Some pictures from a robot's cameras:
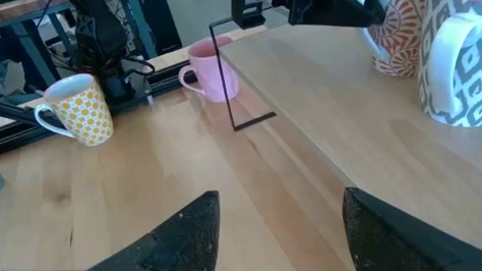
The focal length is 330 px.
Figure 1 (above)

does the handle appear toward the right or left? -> Right
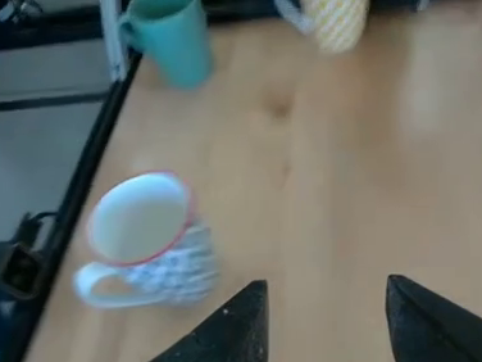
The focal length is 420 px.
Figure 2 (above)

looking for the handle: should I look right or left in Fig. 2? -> Left
